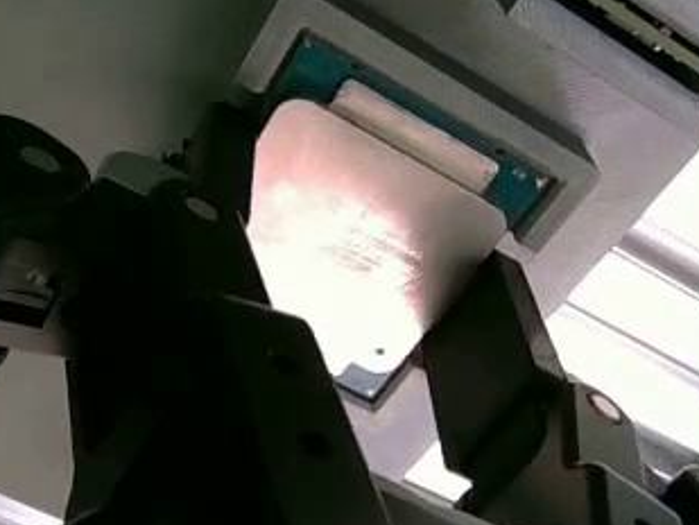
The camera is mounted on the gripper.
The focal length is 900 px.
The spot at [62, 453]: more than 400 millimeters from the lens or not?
no

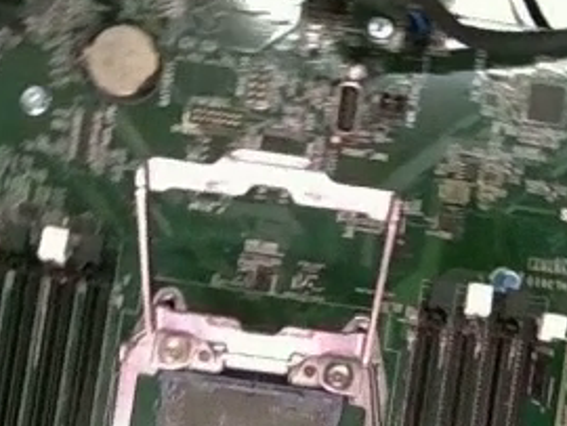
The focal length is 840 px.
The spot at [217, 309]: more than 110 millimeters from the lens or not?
yes

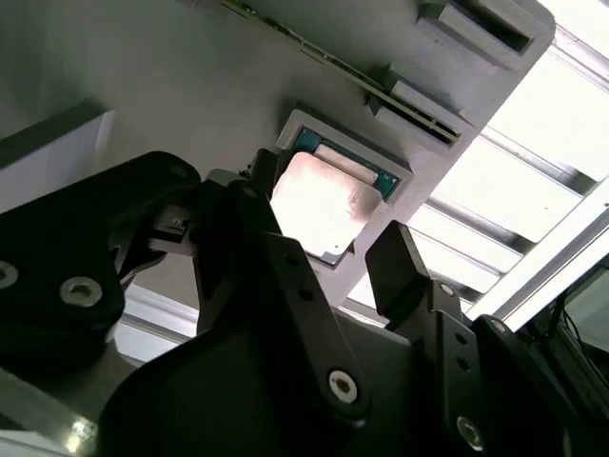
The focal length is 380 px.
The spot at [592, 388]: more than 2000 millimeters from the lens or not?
no

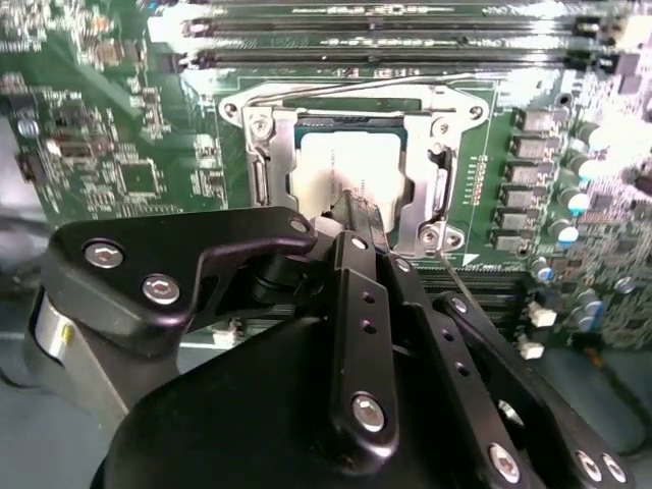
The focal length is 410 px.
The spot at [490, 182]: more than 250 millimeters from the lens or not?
no

